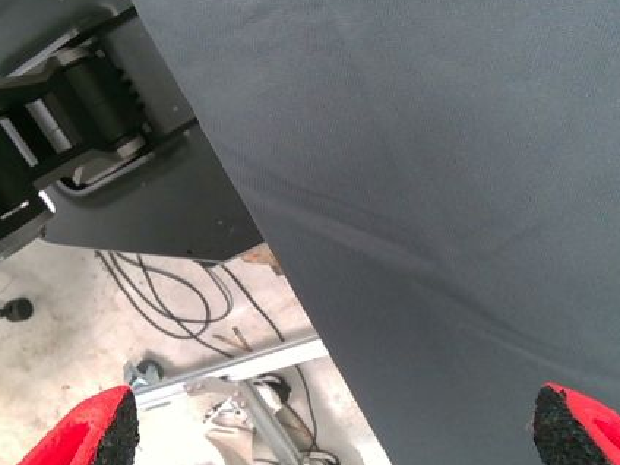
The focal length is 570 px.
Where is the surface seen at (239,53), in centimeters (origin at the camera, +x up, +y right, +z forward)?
(6.6, -2.6, 21.2)

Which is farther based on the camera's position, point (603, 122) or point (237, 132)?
point (237, 132)

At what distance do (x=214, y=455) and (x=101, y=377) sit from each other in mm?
465

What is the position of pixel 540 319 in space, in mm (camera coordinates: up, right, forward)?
(-36, 94, 233)

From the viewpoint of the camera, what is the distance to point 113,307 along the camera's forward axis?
148.3cm

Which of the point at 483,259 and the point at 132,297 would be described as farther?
the point at 132,297

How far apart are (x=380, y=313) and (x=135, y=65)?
72.4 centimetres

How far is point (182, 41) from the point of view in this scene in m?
0.214

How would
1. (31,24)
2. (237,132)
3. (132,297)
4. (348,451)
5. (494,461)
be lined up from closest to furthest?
(237,132), (494,461), (31,24), (132,297), (348,451)

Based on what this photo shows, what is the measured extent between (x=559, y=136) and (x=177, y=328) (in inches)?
53.91

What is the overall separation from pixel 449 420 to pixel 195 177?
0.695m

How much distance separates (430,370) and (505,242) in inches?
2.72

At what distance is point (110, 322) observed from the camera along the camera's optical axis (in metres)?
1.506

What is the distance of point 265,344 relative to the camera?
143.4 centimetres

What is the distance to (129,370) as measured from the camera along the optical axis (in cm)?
152.1

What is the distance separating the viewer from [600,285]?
0.223 m

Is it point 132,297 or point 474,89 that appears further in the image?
point 132,297

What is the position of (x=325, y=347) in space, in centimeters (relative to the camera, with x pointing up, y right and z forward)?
(-5.3, 0.7, 25.9)

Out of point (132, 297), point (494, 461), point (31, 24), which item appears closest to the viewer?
point (494, 461)

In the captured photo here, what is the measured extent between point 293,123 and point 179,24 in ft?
0.182

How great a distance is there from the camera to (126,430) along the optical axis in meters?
0.087

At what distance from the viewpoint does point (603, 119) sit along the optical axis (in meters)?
0.199

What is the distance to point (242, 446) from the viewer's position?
1.431 meters
